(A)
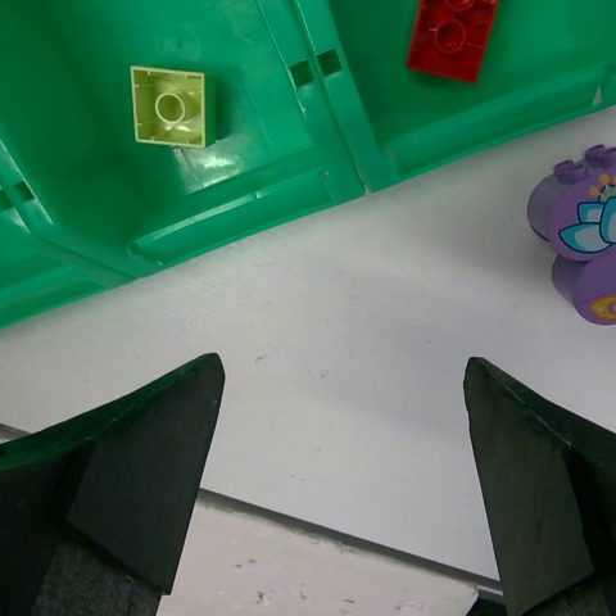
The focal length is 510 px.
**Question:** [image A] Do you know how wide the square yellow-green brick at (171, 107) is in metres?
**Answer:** 0.031

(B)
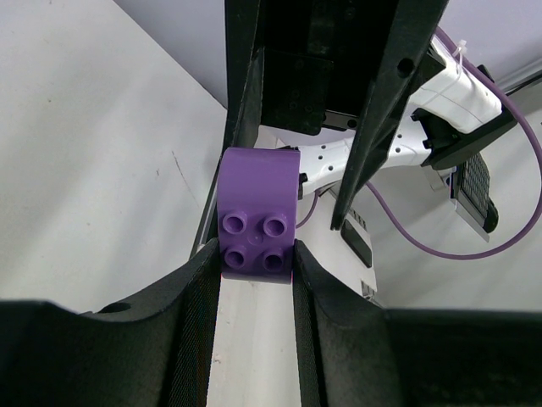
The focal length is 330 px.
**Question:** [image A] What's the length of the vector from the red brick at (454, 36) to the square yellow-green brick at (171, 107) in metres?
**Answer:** 0.129

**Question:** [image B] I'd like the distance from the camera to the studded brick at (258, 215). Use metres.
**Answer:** 0.131

